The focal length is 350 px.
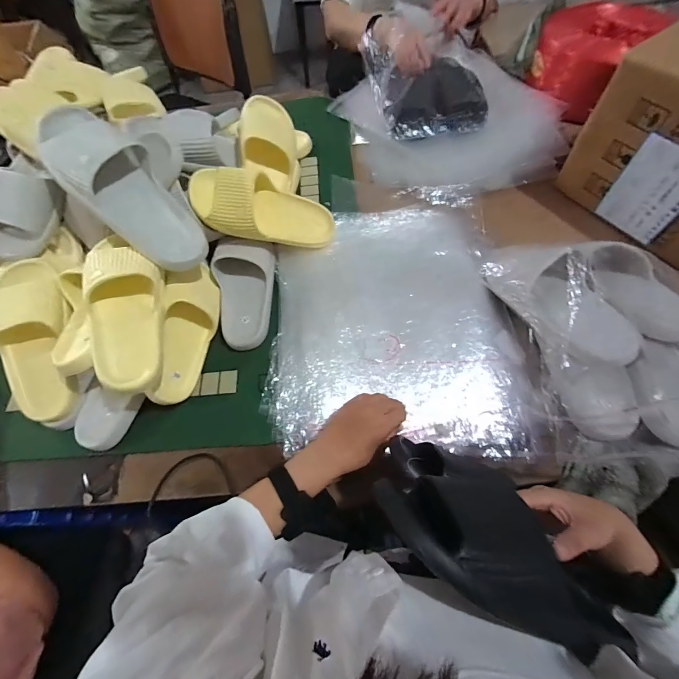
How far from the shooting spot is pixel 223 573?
320 millimetres

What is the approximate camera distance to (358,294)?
581 mm

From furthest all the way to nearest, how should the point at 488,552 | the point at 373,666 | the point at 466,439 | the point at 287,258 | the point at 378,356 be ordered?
the point at 287,258 → the point at 378,356 → the point at 466,439 → the point at 488,552 → the point at 373,666

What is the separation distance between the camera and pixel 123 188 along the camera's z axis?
0.489 metres

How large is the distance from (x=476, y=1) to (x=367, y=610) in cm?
116.4

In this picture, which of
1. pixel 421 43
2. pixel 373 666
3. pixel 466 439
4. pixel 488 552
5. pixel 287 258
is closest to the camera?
pixel 373 666

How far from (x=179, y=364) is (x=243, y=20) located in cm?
201.7

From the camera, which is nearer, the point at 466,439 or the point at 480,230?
the point at 466,439

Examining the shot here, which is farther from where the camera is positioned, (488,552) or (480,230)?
(480,230)

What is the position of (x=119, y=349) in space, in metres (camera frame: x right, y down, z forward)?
(-0.298, 0.013, 0.467)

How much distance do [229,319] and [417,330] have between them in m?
0.318

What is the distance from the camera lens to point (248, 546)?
0.347 meters

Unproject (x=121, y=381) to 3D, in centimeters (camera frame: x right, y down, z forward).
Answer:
(-28.5, 5.6, 45.2)

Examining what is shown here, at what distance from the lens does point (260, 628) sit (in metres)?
0.251

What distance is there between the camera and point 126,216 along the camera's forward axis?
0.489 metres

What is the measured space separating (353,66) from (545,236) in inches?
27.90

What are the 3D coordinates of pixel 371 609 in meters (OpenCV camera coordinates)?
(0.023, 0.198, 0.253)

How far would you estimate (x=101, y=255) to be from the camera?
49.3 centimetres

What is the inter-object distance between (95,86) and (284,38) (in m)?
1.606

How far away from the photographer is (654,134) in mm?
510

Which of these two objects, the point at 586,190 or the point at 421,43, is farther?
the point at 421,43

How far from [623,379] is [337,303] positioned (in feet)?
1.424

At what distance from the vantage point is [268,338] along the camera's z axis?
0.576 meters
